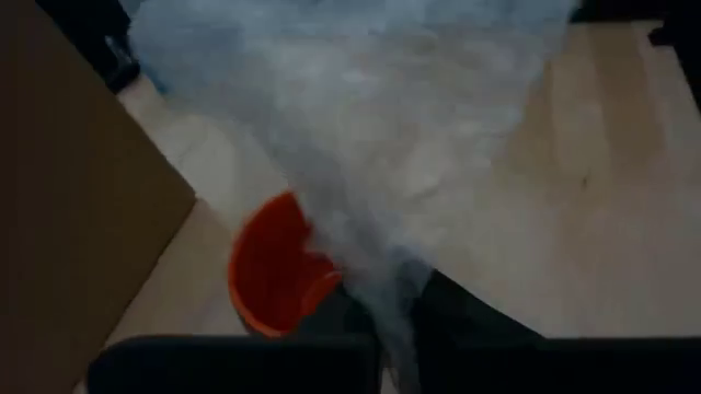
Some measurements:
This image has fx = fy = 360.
What's the z-distance of point (565, 203) from the camera?
[1] 11.4 inches
[2] 6.1 inches
[3] 21.4 inches
Answer: 1
Looking at this photo, what's the depth of point (56, 278)?
[1] 9.5 inches
[2] 19.9 inches
Answer: 1
What's the range from the camera to point (116, 31)?
[1] 22.4 inches
[2] 103.6 inches
[3] 48.2 inches
Answer: 1
Quick one: depth of point (167, 224)?
[1] 13.1 inches
[2] 6.0 inches
Answer: 1
between point (207, 217) and point (218, 347) which is further from camera
[1] point (218, 347)
[2] point (207, 217)
Answer: 2
How far from the camera would you say point (571, 281) is?
[1] 2.5 inches
[2] 5.0 inches
[3] 9.9 inches
[4] 19.7 inches
Answer: 3
Please estimate how far point (571, 281) lies from point (167, 224).
[1] 25.2 inches
[2] 47.0 inches
[3] 13.5 inches
Answer: 3
